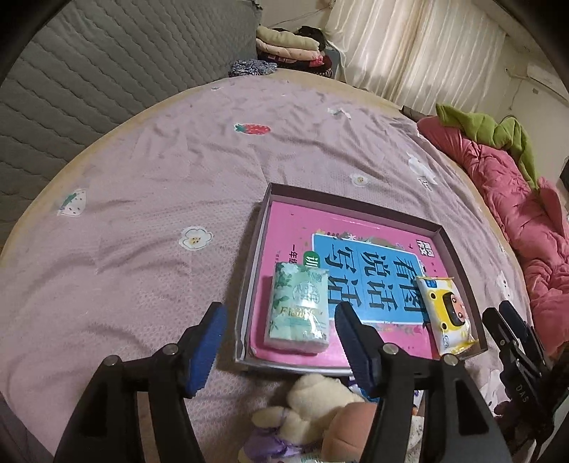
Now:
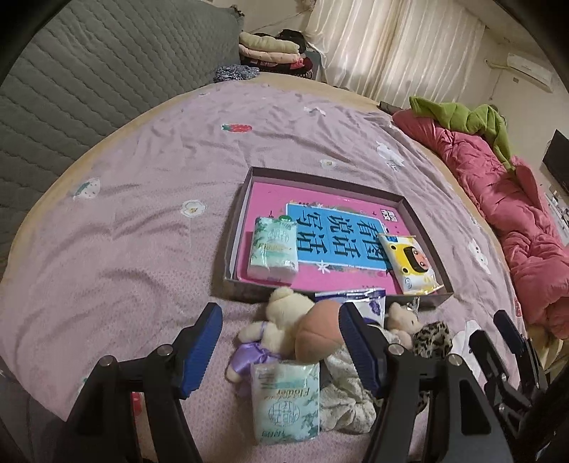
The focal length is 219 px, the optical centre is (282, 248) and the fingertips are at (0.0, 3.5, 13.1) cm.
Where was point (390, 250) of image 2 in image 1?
[429, 300]
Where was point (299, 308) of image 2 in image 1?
[330, 400]
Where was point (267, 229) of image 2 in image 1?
[291, 283]
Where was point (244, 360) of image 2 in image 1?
[259, 448]
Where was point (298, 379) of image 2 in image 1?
out of view
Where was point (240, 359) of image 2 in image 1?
[254, 446]
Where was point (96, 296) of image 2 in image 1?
[79, 351]
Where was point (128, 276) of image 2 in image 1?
[114, 331]
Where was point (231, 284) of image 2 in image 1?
[244, 365]
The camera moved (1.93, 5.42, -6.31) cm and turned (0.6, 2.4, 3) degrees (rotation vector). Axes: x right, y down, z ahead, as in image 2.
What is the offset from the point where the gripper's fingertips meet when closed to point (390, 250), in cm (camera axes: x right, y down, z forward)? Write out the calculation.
In image 1: (429, 300)
Lens distortion: too large to triangulate
Estimated depth ≈ 29.2 cm
Right of the camera ≈ 15.8 cm
Down from the camera ≈ 0.2 cm
Offset = (right, down, depth) - fingertips = (15.8, 0.2, 29.2) - (0.0, 3.5, 13.1) = (15.8, -3.3, 16.1) cm
Would closing now pinch that exact spot? no
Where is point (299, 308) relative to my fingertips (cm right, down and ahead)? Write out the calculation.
In image 1: (330, 400)
Lens distortion: too large to triangulate
Estimated depth ≈ 19.1 cm
Right of the camera ≈ 1.6 cm
Down from the camera ≈ 5.4 cm
Offset = (right, down, depth) - fingertips = (1.6, 5.4, 19.1) - (0.0, 3.5, 13.1) = (1.6, 1.9, 6.0) cm
Would closing now pinch that exact spot? no
